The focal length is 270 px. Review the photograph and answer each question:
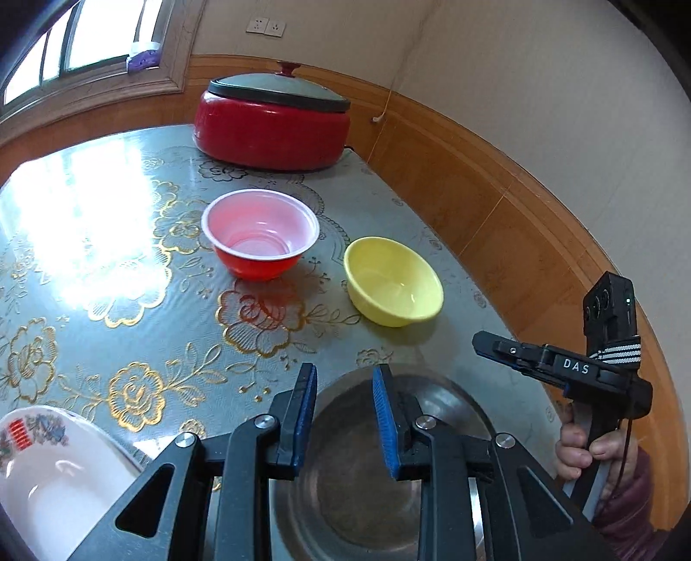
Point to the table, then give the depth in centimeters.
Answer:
(130, 302), 20.2 centimeters

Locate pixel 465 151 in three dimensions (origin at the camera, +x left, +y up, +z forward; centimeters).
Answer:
(-54.7, 67.8, 96.7)

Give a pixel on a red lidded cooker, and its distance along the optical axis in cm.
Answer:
[272,125], 35.1 cm

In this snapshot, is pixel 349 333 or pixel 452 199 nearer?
pixel 349 333

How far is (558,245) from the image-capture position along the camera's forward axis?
73.2cm

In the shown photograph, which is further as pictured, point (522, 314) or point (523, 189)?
point (522, 314)

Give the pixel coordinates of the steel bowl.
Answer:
[449,414]

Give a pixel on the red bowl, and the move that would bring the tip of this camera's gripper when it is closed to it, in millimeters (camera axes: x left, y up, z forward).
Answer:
(259, 233), offset (101, 116, 170)

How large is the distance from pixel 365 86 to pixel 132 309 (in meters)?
1.490

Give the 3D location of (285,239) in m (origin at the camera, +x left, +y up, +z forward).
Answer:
(0.069, 0.072, 0.300)

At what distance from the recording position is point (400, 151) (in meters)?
1.256

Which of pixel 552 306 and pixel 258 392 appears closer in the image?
pixel 258 392

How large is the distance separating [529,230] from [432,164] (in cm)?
57.0

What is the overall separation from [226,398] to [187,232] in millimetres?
212

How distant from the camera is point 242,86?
1.010ft

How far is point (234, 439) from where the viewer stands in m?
0.066

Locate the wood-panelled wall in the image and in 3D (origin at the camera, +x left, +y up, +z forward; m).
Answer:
[497, 207], at (-0.634, 0.388, 0.917)

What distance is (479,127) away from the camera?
0.869m

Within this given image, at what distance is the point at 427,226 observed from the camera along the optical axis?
1.596 feet

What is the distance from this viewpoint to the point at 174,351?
0.196 m

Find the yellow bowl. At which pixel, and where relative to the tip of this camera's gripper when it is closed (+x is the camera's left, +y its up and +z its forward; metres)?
(393, 281), offset (-0.062, 0.060, 0.198)

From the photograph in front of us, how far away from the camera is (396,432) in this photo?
74 mm

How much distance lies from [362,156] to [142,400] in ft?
5.305
